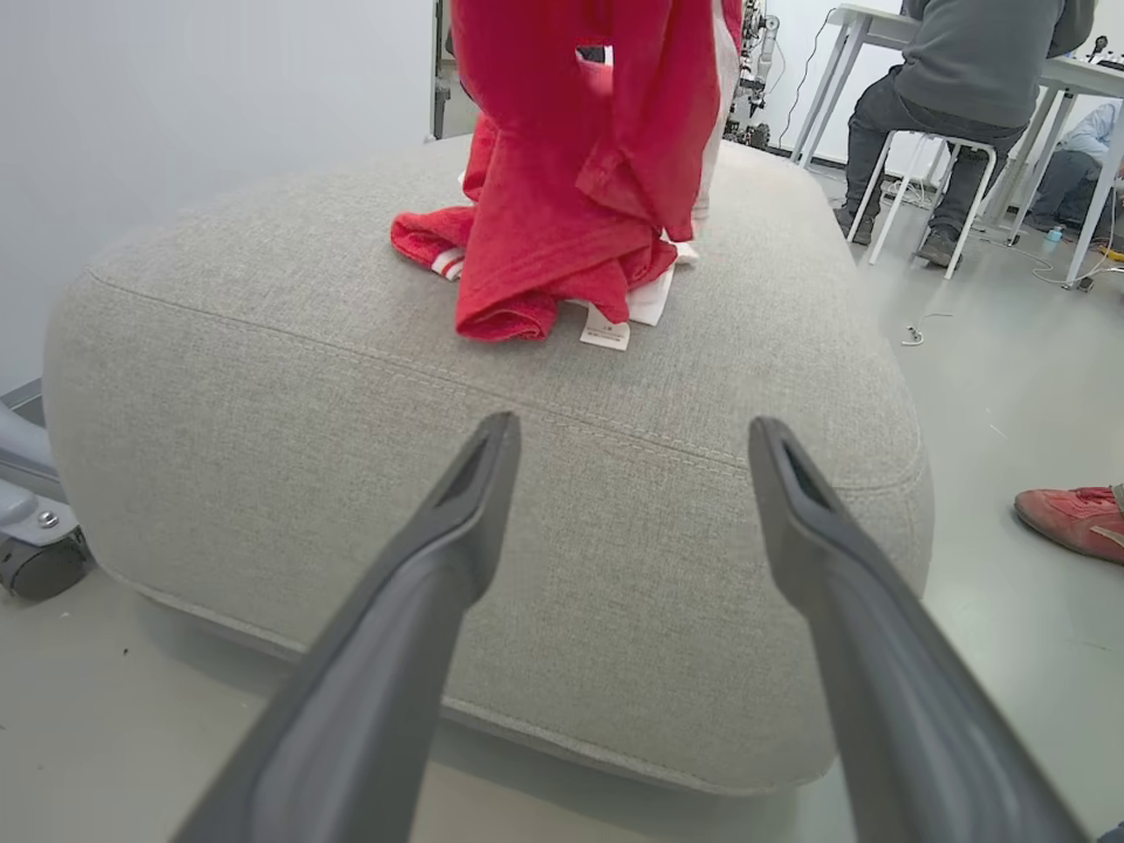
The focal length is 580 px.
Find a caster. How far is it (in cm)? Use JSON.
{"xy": [31, 563], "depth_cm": 45.6}
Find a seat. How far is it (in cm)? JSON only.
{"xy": [395, 468], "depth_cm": 28.5}
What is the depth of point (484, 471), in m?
0.090
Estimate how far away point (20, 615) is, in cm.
45.4
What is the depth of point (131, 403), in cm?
31.1
